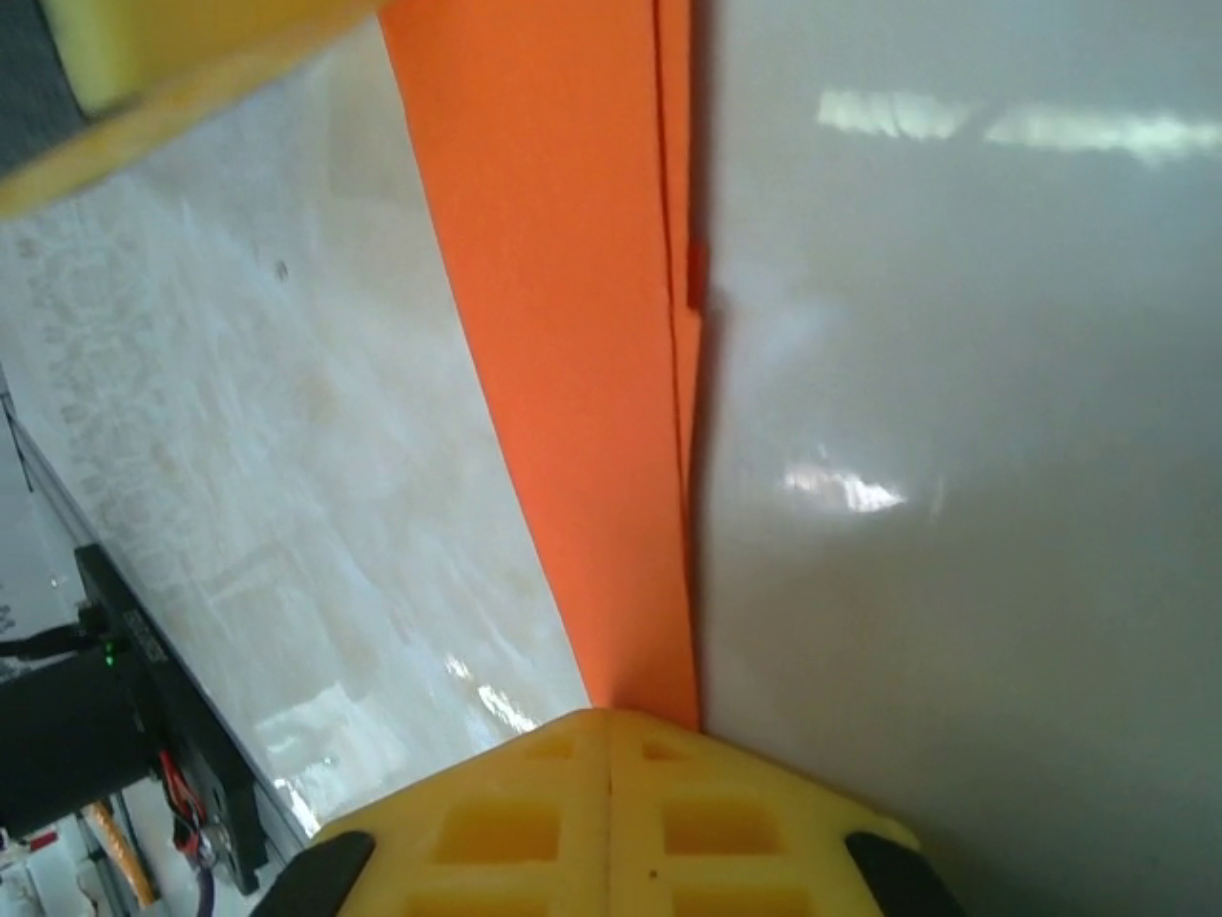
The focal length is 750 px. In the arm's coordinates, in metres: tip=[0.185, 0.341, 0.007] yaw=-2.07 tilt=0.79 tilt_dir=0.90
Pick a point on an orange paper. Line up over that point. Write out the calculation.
Orange paper: pixel (548, 109)
Going straight down, the gripper lands at: (623, 746)
Offset right in the image ~ -0.005 m
Offset up in the image ~ 0.072 m
Image right, in the arm's axes = (cos(yaw), sin(yaw)) = (cos(-2.07), sin(-2.07)) = (-0.479, -0.878)
Image up, in the arm's axes = (-sin(yaw), cos(yaw)) = (0.878, -0.479)
Move = offset right * image right + offset up * image up = -0.005 * (-0.479, -0.878) + 0.072 * (0.878, -0.479) = (0.066, -0.030) m
Goal = tip + move = (0.185, 0.341) + (0.066, -0.030) = (0.251, 0.311) m
Length of the move = sqrt(0.066**2 + (-0.030)**2) = 0.072 m
Already lined up (within 0.02 m)? 0.072 >= 0.02, so no
